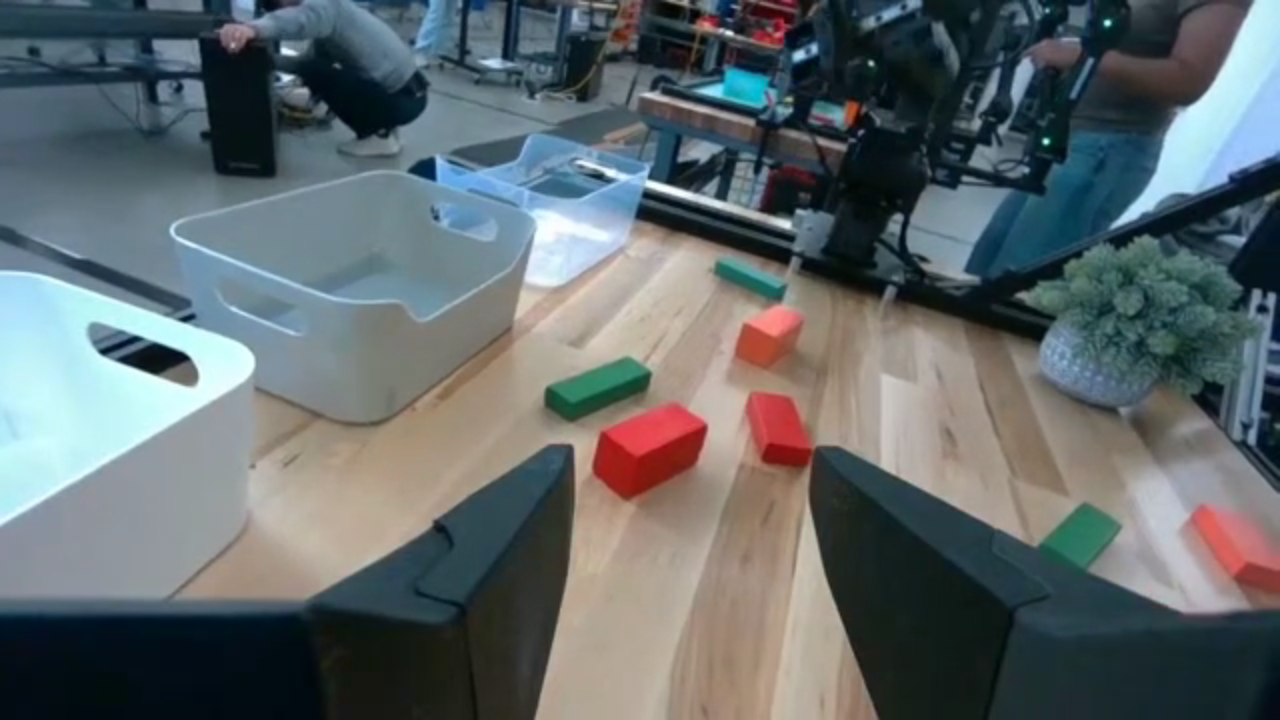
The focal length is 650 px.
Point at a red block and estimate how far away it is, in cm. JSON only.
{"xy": [651, 447], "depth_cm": 34.8}
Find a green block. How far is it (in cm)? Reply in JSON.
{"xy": [589, 391], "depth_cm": 41.0}
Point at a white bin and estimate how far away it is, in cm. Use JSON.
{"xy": [345, 339], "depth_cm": 32.3}
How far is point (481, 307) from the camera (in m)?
0.42
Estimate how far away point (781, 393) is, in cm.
48.3
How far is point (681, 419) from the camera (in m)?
0.38
